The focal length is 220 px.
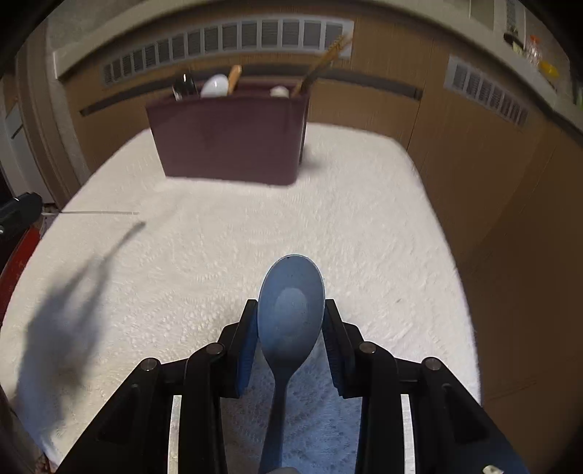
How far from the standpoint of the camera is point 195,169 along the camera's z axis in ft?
0.79

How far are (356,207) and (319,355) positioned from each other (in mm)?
155

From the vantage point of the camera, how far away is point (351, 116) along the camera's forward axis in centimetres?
37.6

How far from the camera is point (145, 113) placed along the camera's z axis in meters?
0.38

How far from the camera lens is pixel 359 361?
7.3 cm

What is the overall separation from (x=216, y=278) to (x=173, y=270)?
41 millimetres

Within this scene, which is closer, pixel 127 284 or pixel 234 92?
pixel 127 284

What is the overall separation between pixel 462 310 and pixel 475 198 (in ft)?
1.66

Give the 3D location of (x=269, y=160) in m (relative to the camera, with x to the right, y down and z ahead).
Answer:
(-0.021, -0.090, 0.218)

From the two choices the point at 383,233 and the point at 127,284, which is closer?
the point at 127,284

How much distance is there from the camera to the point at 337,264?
0.18m

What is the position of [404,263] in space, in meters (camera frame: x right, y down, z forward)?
(0.102, 0.015, 0.183)

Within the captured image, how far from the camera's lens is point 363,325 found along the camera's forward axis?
14.6 centimetres

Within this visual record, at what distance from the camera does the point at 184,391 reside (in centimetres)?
5.2

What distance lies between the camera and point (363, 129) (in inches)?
15.45

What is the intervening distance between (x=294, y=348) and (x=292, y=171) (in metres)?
0.18

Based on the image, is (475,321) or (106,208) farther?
(475,321)

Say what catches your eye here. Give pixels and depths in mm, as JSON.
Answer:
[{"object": "white-covered table", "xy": [364, 236], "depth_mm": 201}]
